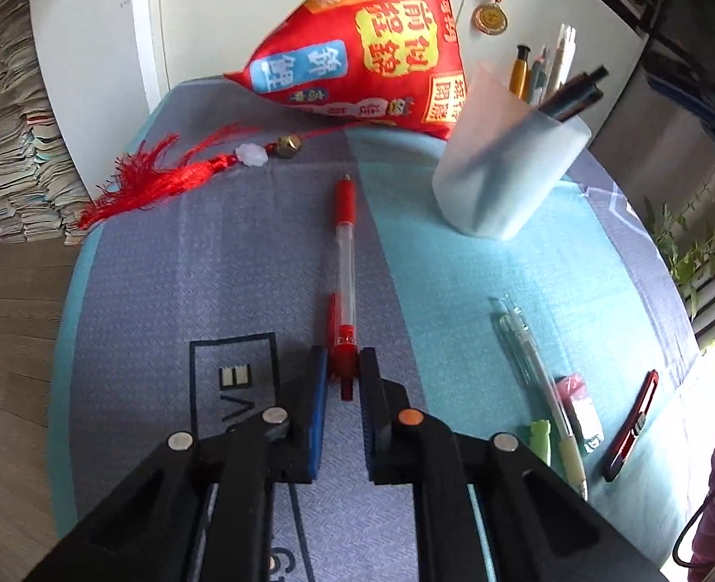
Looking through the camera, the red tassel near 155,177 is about 6.2 inches away.
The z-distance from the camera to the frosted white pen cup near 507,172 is 5.6 inches.
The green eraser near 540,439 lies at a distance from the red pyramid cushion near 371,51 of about 9.2 inches.
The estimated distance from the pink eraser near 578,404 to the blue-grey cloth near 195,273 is 8.4 inches.
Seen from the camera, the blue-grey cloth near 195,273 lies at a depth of 5.4 inches.
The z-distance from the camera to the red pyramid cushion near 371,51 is 5.8 inches.
